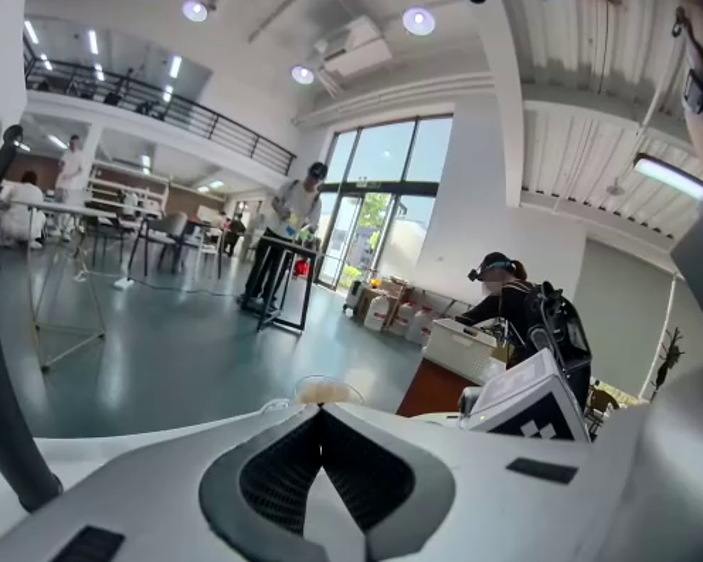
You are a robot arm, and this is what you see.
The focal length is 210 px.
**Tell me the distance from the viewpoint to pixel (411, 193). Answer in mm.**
4128 millimeters

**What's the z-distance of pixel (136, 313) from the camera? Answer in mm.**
1027 millimeters

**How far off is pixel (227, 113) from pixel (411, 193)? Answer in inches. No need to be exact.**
196 inches

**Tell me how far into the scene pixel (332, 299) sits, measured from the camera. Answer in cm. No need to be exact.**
401 centimeters

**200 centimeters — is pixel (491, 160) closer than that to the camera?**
no

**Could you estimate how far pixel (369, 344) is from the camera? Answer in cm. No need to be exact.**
222 centimeters

